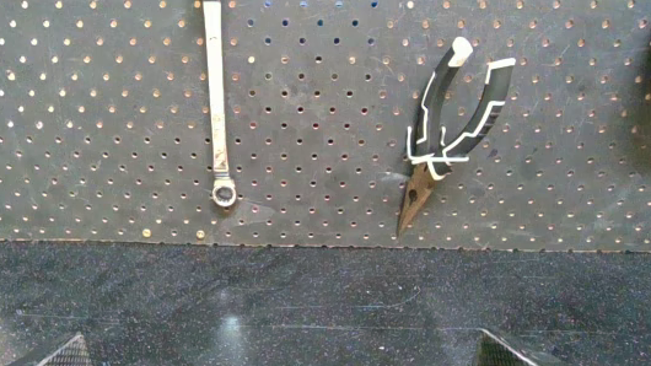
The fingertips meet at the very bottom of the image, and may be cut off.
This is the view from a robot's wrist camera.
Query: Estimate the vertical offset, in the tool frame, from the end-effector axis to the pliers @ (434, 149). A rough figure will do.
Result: down by 3 cm
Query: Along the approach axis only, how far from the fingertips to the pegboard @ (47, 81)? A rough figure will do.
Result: about 25 cm
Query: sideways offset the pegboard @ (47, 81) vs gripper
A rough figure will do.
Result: left by 20 cm
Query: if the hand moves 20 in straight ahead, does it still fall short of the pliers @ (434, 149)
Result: no
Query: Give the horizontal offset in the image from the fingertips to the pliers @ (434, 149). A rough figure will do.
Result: right by 12 cm
